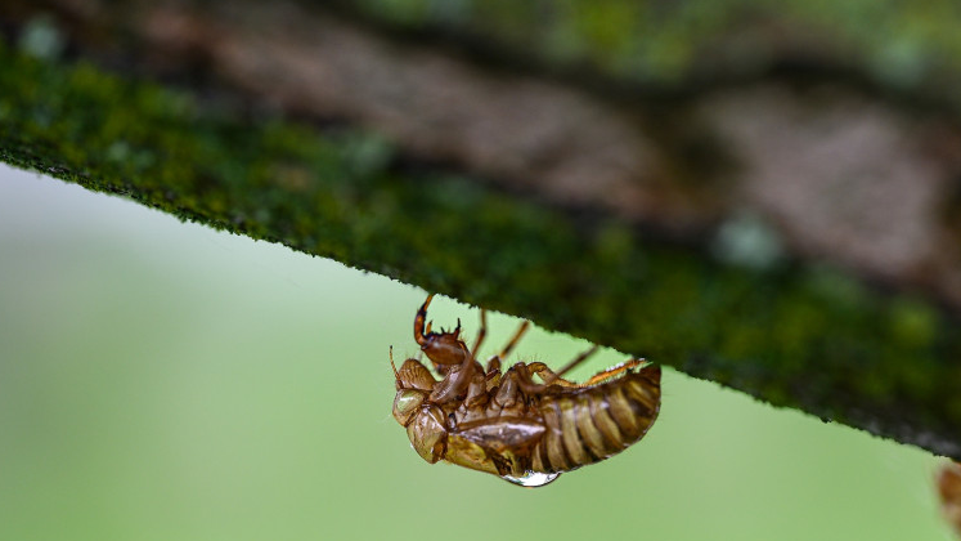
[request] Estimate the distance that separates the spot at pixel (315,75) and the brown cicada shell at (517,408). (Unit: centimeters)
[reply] about 7.0 cm
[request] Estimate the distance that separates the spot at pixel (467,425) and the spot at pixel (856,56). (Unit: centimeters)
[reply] about 8.1 cm
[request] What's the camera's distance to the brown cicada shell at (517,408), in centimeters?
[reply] about 14.9 cm
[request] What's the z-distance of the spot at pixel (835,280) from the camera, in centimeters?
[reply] about 8.1 cm
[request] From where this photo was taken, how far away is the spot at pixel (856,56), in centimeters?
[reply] about 7.8 cm
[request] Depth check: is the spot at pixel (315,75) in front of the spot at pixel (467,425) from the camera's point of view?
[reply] yep
